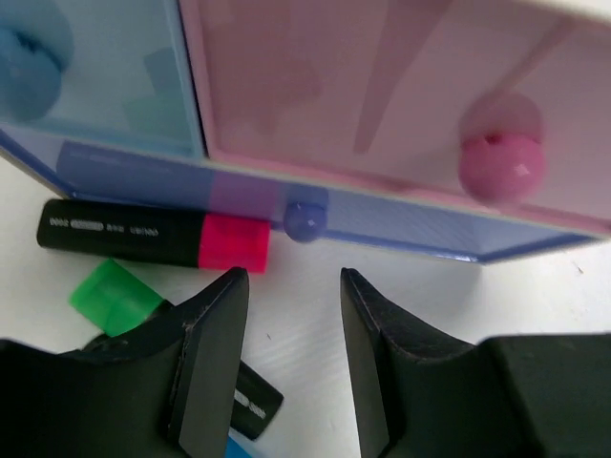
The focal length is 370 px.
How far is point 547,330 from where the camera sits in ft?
0.716

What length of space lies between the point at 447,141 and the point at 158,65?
68 millimetres

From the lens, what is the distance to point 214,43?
6.9 centimetres

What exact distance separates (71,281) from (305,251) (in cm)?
11.5

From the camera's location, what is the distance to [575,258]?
23.4 cm

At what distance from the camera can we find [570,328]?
0.727ft

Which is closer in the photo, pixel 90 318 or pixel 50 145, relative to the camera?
pixel 50 145

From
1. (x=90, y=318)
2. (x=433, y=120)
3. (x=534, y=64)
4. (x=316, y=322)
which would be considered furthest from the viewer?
(x=316, y=322)

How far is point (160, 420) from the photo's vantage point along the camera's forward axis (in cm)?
6.3

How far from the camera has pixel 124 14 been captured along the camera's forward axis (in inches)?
2.48

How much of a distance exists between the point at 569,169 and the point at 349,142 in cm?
5.9

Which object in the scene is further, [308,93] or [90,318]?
[90,318]

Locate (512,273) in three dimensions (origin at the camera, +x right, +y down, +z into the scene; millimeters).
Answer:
(122, 23, 222)

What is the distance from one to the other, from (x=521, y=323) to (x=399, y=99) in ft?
0.625

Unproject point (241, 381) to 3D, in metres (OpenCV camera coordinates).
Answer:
(-0.030, 0.067, 0.169)

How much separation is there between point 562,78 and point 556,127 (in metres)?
0.017

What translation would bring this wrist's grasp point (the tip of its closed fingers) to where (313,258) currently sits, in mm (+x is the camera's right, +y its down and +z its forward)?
(9, -4, 51)

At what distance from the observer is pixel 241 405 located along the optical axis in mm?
166

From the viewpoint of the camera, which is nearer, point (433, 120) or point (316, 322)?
point (433, 120)

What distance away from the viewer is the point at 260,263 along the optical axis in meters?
0.183

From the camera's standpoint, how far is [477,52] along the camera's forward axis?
6.3cm

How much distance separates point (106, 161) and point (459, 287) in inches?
7.38

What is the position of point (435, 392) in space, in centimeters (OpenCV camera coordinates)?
(1.6, 2.0, 4.8)

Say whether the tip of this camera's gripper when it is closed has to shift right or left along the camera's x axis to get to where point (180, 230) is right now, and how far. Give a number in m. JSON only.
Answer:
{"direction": "left", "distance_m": 0.055}

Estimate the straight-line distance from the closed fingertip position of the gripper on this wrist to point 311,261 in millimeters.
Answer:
51

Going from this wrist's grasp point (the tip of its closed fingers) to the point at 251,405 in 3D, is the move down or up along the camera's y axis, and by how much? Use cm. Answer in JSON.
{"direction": "down", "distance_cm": 6.0}

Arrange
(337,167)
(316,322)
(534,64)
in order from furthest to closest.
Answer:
(316,322)
(337,167)
(534,64)
